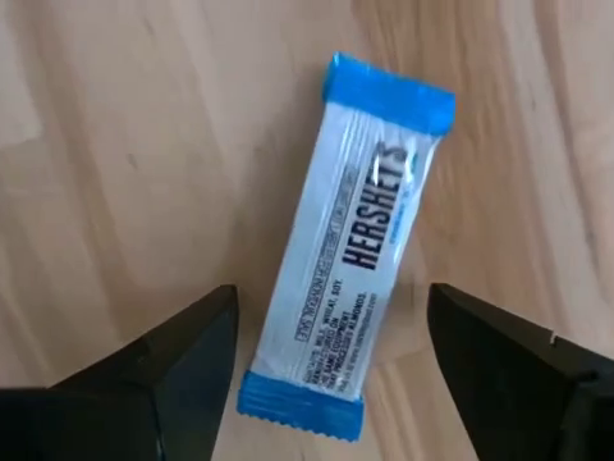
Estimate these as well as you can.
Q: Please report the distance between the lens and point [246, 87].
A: Roughly 10.9 cm
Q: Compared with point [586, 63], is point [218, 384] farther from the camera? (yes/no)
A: No
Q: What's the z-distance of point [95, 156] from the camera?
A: Roughly 11.1 cm
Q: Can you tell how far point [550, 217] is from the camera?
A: Roughly 11.4 cm
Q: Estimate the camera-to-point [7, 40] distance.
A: Roughly 10.7 cm
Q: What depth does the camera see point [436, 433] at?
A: Roughly 12.1 cm
